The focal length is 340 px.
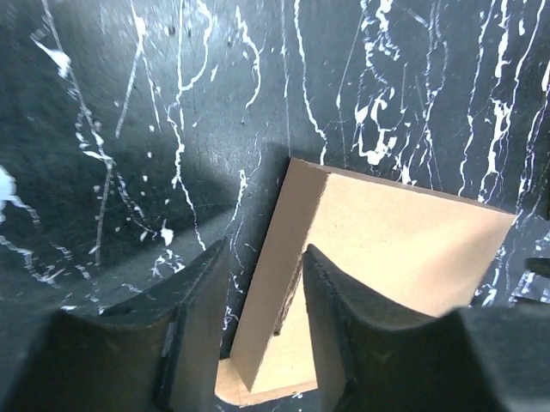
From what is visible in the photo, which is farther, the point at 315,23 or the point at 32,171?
the point at 315,23

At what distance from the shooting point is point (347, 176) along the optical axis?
0.162 meters

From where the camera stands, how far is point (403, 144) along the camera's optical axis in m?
0.217

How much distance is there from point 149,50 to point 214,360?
117 mm

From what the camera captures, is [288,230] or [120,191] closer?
[120,191]

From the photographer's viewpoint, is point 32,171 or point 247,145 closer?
point 32,171

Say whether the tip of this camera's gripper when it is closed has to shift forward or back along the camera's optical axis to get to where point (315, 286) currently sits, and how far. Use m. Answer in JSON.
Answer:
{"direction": "back", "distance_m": 0.044}

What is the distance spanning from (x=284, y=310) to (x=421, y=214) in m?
0.099

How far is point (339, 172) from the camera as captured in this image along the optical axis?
0.162 metres

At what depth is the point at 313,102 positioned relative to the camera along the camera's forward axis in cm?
17.3

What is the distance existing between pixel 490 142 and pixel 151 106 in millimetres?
258

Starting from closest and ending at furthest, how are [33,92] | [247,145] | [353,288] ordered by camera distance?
[353,288] → [33,92] → [247,145]

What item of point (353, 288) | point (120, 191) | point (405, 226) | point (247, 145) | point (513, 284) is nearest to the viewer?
point (353, 288)

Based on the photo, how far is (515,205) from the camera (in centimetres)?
32.7

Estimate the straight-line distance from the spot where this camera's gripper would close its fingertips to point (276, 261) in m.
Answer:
0.030

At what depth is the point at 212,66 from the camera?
14.2cm

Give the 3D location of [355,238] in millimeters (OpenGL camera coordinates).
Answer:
(46, -16, -178)

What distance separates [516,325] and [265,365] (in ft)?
0.560

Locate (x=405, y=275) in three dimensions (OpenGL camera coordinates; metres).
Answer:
(0.088, -0.043, -0.216)

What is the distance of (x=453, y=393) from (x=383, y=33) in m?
0.187

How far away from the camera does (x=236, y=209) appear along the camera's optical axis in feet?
0.574

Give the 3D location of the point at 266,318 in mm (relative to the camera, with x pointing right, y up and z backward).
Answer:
(-1, -59, -180)

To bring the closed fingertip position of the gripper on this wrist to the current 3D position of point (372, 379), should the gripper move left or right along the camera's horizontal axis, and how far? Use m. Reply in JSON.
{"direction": "right", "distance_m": 0.020}

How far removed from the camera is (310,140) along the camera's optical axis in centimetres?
18.1

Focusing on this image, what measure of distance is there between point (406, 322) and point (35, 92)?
0.136 meters

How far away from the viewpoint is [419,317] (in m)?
0.071

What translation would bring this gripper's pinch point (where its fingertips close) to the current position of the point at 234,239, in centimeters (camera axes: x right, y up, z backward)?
(-1.7, 0.2, -3.2)
